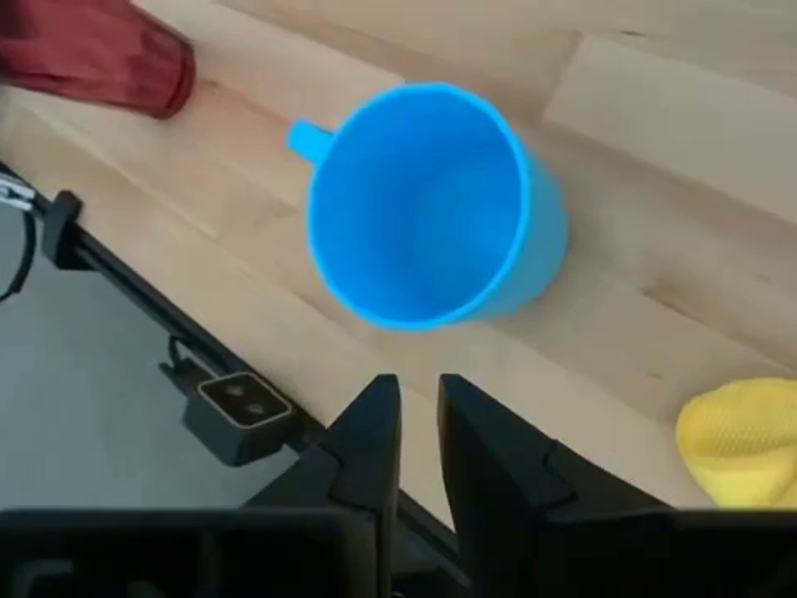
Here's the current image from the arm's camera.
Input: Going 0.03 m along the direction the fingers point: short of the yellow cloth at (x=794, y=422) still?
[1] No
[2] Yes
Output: 2
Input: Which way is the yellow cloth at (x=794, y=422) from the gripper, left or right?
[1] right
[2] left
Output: 1
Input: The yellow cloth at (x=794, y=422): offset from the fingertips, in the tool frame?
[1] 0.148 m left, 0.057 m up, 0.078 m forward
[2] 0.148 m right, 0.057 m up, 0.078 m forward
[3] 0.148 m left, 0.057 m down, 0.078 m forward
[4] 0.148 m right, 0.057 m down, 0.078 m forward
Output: 4
